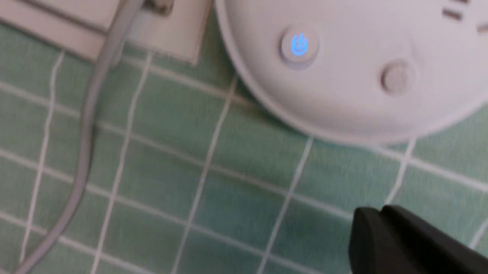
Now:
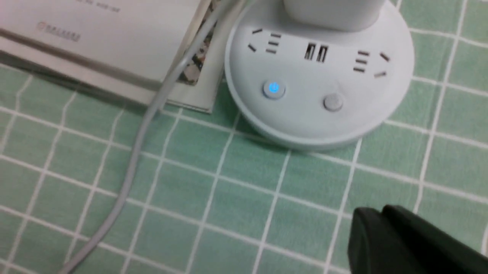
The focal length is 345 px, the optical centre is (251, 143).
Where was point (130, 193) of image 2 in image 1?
[89, 177]
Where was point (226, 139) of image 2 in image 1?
[219, 110]
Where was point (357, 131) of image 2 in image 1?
[429, 126]
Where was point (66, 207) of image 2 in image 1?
[9, 189]
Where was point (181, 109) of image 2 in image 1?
[150, 56]
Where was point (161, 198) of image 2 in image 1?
[132, 188]
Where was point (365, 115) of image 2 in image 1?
[447, 103]
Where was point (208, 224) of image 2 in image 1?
[196, 225]
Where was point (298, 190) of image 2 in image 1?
[321, 191]
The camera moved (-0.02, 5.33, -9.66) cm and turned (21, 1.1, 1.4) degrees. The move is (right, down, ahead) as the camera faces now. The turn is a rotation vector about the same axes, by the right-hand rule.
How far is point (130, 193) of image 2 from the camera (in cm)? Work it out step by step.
Same point in image 1: (89, 177)
Lens distortion: small
Without the rotation = (89, 177) rotated by (-21, -1.1, -1.4) degrees = (64, 322)
Disparity in y = 322 - 193 = 129 px
Pixels from centre = 322 - 143 = 179 px
Depth = (focal length * move down - pixels from centre * move ahead) / disparity = (345 * 5.33 - 179 * (-9.66)) / 129 = (1838.85 - (-1729.14)) / 129 = 3567.99 / 129 = 27.7 cm
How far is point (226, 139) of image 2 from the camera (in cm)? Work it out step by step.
Same point in image 1: (219, 110)
Lens distortion: small
Without the rotation = (219, 110) rotated by (-21, -1.1, -1.4) degrees = (212, 240)
Disparity in y = 240 - 139 = 101 px
Pixels from centre = 240 - 143 = 97 px
Depth = (focal length * move down - pixels from centre * move ahead) / disparity = (345 * 5.33 - 97 * (-9.66)) / 101 = (1838.85 - (-937.02)) / 101 = 2775.87 / 101 = 27.5 cm
